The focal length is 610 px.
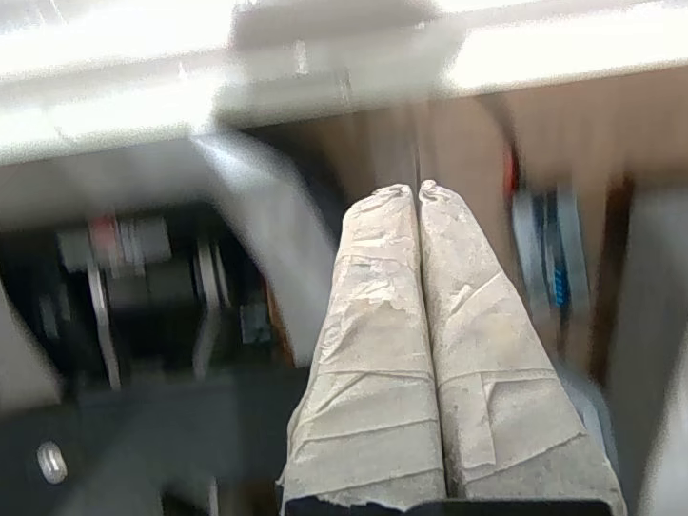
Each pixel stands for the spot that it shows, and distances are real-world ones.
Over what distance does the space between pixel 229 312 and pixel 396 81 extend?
56.7 centimetres

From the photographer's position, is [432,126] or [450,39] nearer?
[450,39]

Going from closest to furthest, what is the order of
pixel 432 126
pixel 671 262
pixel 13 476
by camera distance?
pixel 13 476, pixel 671 262, pixel 432 126

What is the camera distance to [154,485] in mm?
273

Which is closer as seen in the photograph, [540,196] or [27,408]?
[27,408]

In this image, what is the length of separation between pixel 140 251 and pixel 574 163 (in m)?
0.613

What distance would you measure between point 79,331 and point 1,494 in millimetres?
508

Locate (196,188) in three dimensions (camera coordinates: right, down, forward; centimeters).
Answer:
(-15.3, -7.3, 64.2)

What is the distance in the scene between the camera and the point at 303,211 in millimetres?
665

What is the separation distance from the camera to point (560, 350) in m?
1.014

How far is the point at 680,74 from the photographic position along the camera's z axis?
80.7 centimetres

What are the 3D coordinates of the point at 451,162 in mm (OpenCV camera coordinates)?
(158, -140, 884)

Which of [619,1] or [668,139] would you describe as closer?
[619,1]

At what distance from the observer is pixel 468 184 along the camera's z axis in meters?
0.903

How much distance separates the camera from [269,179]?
641 mm

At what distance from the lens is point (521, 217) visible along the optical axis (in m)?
0.882

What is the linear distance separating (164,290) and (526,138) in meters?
0.536

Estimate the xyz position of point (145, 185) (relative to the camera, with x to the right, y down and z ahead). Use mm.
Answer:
(-206, -76, 640)

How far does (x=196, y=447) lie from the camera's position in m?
0.273

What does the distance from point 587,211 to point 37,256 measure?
753 millimetres

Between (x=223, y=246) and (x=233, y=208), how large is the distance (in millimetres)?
57

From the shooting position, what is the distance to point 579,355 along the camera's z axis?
1.002m

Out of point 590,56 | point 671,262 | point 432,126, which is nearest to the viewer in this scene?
point 590,56
